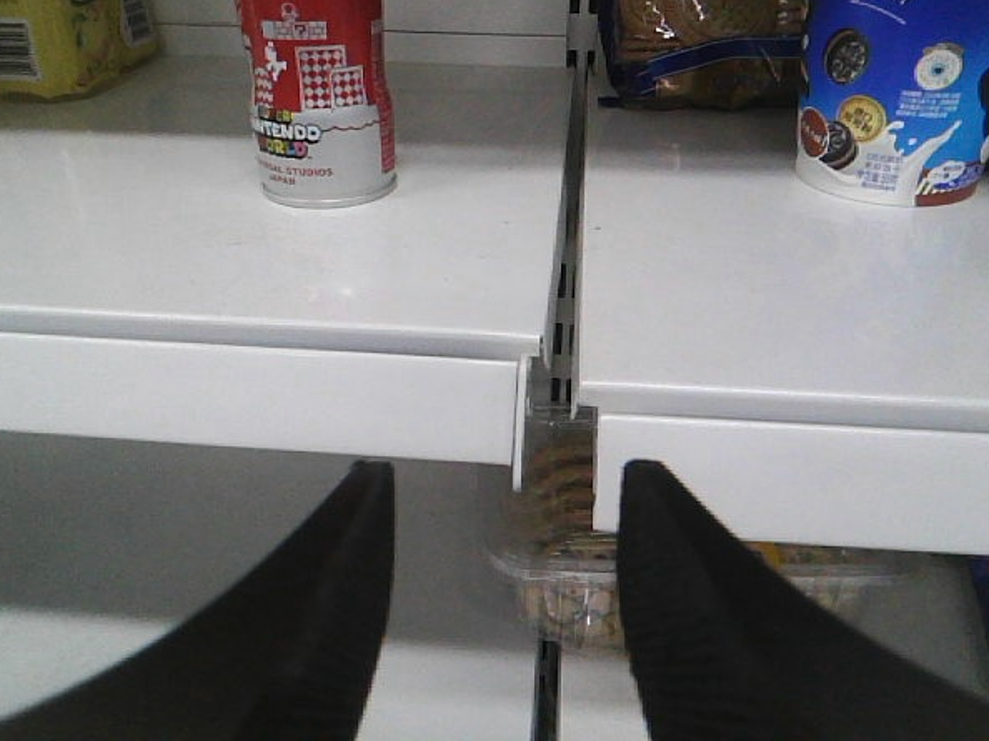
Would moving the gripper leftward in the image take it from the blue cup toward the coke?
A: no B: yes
B
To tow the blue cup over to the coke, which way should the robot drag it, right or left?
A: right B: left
B
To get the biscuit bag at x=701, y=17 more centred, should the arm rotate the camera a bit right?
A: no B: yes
B
